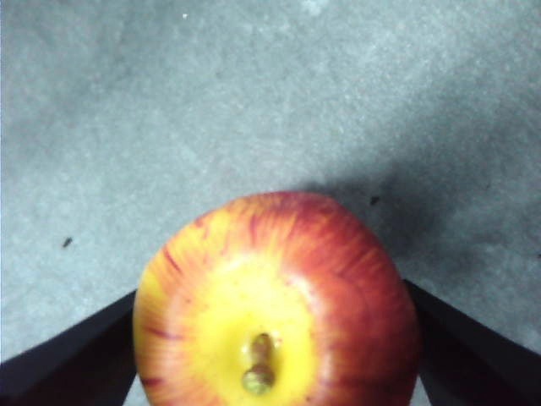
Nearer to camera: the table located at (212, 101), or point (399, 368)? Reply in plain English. Pretty sure it's point (399, 368).
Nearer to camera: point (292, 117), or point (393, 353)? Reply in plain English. Pretty sure it's point (393, 353).
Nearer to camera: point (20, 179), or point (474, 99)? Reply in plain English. Pretty sure it's point (474, 99).
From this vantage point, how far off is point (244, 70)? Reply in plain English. Approximately 14.5 cm.
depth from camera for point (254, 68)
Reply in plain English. Somewhere near 14.5 cm.
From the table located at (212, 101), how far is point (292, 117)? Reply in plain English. Estimated: 3.1 cm.
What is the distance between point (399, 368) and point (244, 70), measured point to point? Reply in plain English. Estimated: 11.4 cm.
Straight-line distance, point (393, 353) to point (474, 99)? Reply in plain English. Somewhere around 9.9 cm.
